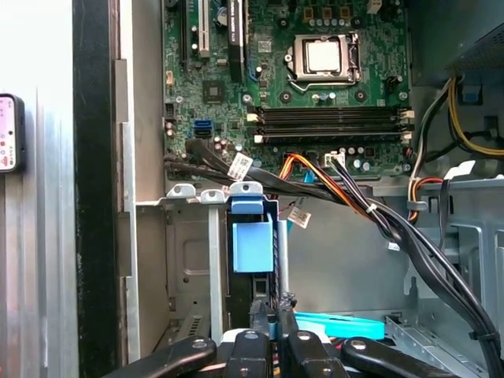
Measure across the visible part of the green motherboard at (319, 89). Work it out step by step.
Actual span: about 24.2 cm
Edge pixels: (165, 89), (408, 89)
Span in pixels = 408 - 165 = 243 px
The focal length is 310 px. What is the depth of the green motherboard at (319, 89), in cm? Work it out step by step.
Distance from the camera = focal length * actual span / span in pixels = 310 * 24.2 / 243 = 30.9 cm
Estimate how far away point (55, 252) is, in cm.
31.5
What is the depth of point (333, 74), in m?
0.306
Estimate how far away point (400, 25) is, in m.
0.313
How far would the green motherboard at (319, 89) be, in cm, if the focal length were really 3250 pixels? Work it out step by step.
Distance from the camera = focal length * actual span / span in pixels = 3250 * 24.2 / 243 = 323.7 cm
